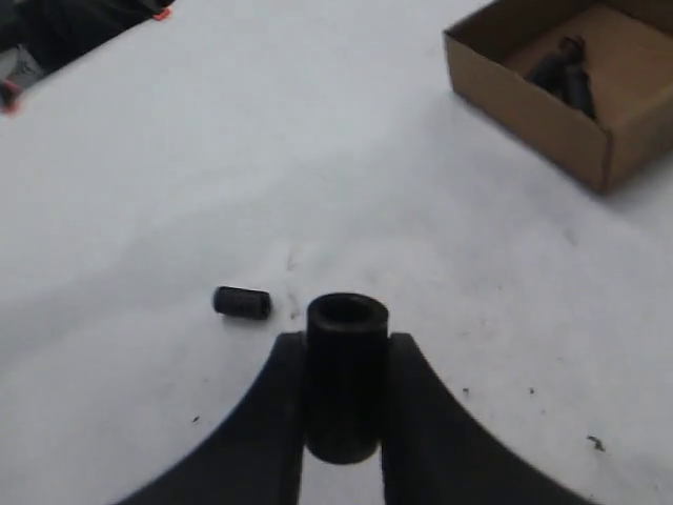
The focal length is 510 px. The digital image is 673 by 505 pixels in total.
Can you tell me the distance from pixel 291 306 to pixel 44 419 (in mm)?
170

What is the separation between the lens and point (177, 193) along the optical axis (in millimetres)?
434

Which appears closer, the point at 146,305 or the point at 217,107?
the point at 146,305

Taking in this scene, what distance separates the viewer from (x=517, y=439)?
256 mm

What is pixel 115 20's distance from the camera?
1.277 meters

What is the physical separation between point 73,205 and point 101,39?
1.032m

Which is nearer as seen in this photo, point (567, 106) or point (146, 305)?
point (567, 106)

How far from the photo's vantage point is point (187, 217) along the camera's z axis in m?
0.412

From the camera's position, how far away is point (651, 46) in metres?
0.402

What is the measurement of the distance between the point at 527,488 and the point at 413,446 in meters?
0.016

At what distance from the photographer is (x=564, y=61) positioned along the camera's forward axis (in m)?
0.400

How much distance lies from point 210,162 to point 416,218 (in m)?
0.196

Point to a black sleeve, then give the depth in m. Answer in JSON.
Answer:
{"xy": [346, 368], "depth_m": 0.101}

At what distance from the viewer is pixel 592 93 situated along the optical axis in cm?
38.8

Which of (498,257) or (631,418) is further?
(498,257)

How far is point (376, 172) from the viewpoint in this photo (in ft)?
1.293

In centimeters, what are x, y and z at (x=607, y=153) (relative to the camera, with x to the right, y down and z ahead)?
(15.4, -4.5, 30.2)

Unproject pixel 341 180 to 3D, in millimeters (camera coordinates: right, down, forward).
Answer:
(-2, -39, 397)
